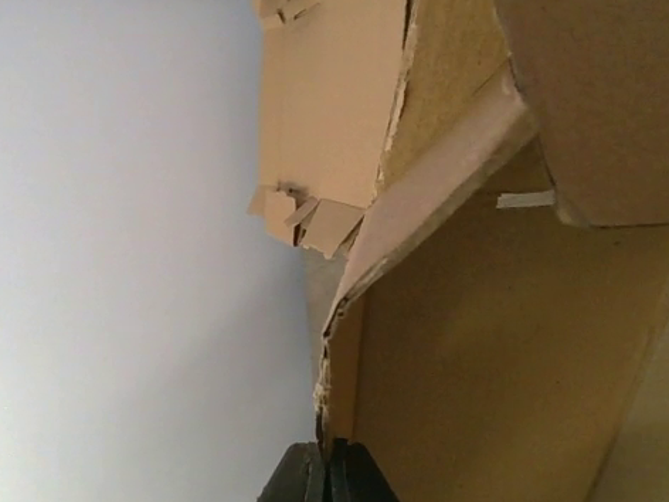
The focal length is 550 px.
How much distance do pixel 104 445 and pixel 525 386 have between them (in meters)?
0.615

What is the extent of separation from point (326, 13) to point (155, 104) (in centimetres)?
29.2

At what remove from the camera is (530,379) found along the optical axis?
0.160 metres

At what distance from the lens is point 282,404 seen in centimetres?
72.1

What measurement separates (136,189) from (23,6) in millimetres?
242

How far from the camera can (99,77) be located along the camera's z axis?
66.2cm

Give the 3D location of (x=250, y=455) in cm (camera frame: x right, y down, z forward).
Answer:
(-10.9, 26.6, 70.2)

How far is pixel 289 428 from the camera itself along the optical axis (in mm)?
723

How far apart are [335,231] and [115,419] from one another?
393 mm

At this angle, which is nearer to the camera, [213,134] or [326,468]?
[326,468]

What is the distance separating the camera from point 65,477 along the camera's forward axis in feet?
2.047

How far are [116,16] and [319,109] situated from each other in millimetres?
339

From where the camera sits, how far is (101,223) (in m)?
0.654

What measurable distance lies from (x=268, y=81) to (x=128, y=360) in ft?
1.212

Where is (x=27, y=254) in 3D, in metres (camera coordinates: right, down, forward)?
(-0.354, 0.004, 0.624)

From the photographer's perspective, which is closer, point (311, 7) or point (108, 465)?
point (311, 7)

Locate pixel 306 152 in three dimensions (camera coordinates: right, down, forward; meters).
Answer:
(-0.027, -0.096, 0.544)

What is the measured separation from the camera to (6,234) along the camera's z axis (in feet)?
2.025

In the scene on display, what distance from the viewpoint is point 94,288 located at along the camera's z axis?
647 millimetres

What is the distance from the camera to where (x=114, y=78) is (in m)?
0.668

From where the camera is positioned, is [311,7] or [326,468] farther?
[311,7]

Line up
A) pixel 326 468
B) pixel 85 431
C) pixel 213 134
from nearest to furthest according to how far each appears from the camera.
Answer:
1. pixel 326 468
2. pixel 85 431
3. pixel 213 134

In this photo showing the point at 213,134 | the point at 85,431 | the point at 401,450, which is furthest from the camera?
the point at 213,134
